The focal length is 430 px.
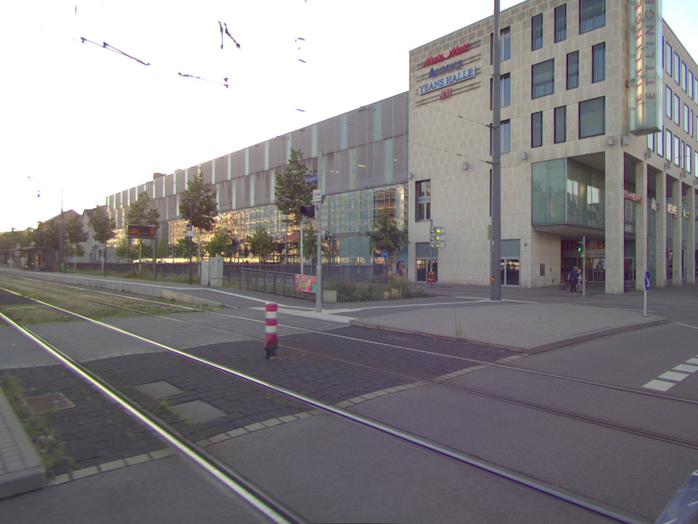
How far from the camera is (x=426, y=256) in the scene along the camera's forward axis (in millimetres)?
38797

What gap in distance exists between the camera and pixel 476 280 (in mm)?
35182

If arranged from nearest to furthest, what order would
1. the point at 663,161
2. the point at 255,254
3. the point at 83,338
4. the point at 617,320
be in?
the point at 83,338, the point at 617,320, the point at 663,161, the point at 255,254

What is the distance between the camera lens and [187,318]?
11.1m

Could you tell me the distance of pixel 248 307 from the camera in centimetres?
1323

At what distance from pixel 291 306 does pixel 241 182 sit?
52025mm

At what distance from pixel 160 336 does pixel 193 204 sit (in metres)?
18.8

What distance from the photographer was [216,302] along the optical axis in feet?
48.0

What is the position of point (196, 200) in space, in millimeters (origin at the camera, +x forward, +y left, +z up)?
(25105, 8757, 3425)

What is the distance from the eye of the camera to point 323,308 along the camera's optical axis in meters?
12.9

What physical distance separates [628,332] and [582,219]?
2571cm

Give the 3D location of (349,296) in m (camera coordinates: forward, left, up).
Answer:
(17.41, -0.02, -1.34)

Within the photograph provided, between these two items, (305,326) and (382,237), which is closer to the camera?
(305,326)

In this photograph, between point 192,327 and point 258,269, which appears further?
point 258,269

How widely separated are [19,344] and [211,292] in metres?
9.40

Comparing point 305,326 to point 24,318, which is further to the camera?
point 24,318

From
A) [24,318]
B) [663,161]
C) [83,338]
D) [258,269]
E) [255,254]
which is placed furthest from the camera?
[255,254]

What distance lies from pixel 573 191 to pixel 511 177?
4525 millimetres

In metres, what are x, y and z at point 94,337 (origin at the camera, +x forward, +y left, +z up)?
(8.26, 4.78, -1.36)

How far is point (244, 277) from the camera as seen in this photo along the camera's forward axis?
20.1m

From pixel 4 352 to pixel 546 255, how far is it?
33.9m

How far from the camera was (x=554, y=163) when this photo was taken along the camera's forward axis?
30750 mm

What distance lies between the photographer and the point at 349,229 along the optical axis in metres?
46.0
